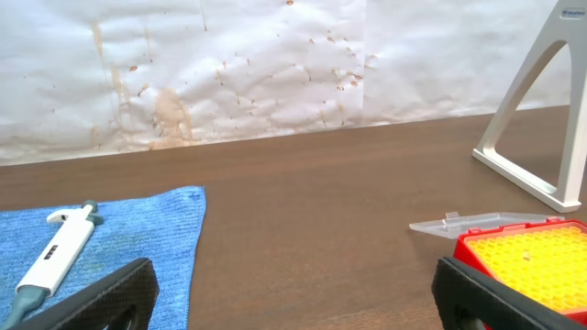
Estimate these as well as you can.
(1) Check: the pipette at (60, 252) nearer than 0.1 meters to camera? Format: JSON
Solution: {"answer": false}
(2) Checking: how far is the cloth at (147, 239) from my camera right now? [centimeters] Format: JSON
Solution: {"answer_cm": 35.6}
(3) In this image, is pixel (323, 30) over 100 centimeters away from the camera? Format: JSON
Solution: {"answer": false}
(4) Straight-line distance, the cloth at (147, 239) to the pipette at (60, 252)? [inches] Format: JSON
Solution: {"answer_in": 3.4}
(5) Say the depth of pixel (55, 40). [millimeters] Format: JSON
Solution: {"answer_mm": 496}
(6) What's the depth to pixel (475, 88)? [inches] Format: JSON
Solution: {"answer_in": 25.6}
